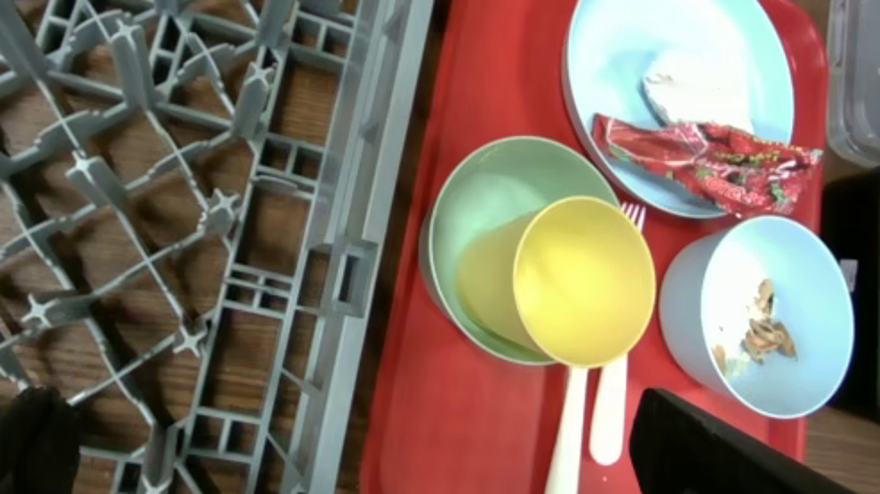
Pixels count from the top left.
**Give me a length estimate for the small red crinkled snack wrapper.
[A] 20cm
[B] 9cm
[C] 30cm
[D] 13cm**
D

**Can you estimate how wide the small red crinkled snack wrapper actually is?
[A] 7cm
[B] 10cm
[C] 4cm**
C

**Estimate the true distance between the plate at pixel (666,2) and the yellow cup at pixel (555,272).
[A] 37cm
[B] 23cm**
B

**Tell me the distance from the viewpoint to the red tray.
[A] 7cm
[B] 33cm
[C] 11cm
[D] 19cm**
B

